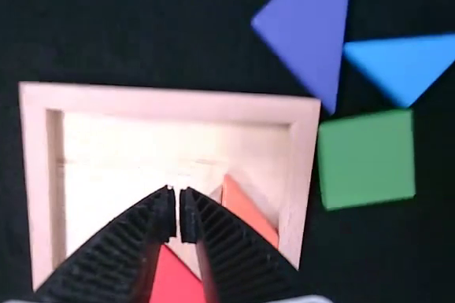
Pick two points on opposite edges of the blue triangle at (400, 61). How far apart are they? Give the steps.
Real size ~ 2.7 cm
Opposite edges: (398, 37), (404, 106)
Size in the image = sqrt((404 - 398)**2 + (106 - 37)**2) = 69 px
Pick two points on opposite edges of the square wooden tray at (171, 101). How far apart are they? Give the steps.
Real size ~ 12.7 cm
Opposite edges: (26, 185), (312, 164)
Size in the image = sqrt((312 - 26)**2 + (185 - 164)**2) = 287 px
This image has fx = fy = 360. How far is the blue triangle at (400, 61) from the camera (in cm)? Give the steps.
Distance from the camera = focal length * real size / size in the image = 360 * 2.7 / 69 = 14.1 cm
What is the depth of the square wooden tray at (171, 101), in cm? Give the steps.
Distance from the camera = focal length * real size / size in the image = 360 * 12.7 / 287 = 15.9 cm
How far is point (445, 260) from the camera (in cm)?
16.0
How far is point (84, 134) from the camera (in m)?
0.160
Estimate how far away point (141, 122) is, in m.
0.156
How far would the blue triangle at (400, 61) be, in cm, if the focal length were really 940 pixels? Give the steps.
Distance from the camera = focal length * real size / size in the image = 940 * 2.7 / 69 = 36.8 cm
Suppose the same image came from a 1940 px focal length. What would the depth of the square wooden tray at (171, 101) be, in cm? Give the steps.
Distance from the camera = focal length * real size / size in the image = 1940 * 12.7 / 287 = 85.8 cm
